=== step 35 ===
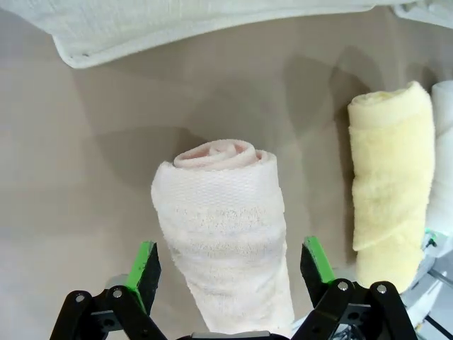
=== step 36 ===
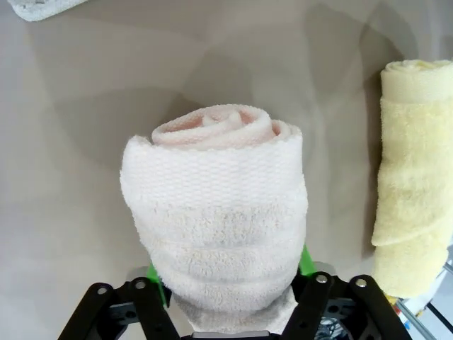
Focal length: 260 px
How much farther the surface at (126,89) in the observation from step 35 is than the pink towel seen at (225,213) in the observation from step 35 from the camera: 1 inch.
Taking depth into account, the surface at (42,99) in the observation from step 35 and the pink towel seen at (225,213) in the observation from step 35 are 6 inches apart.
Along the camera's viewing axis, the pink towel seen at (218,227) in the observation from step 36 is 3 inches out.
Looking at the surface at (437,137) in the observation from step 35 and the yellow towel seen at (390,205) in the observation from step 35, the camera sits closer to the yellow towel seen at (390,205) in the observation from step 35.
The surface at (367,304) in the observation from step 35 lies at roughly 3 inches from the camera.
